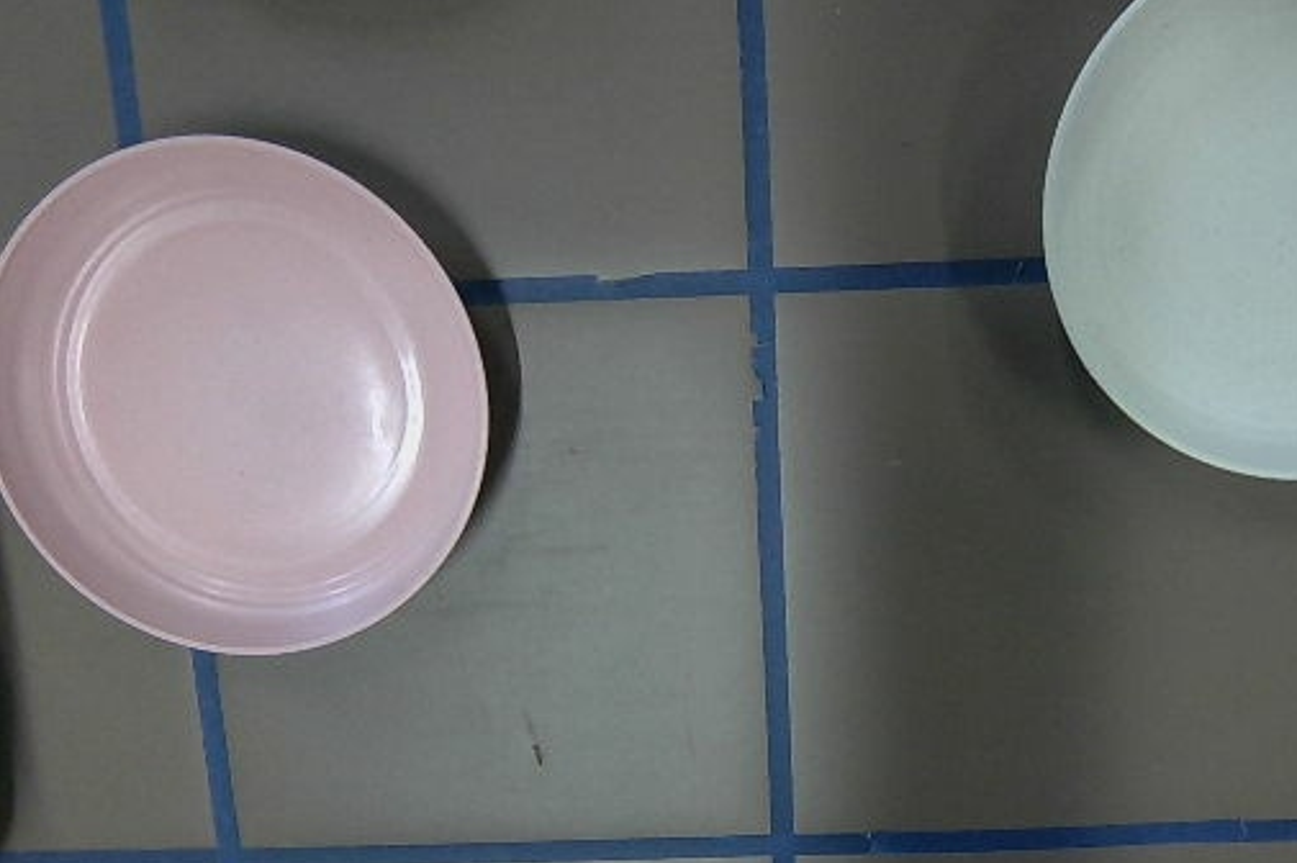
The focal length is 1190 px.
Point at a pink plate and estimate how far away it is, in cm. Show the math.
Position in the image: (232, 386)
Opposite edges: (40, 206), (420, 585)
Size in the image = √((420 - 40)² + (585 - 206)²) = 537 px
True size ≈ 20.6 cm
Depth = focal length · true size / size in the image = 1190 · 20.6 / 537 = 45.6 cm
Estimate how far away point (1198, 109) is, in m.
0.446
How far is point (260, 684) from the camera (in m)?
0.513
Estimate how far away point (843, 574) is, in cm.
49.5
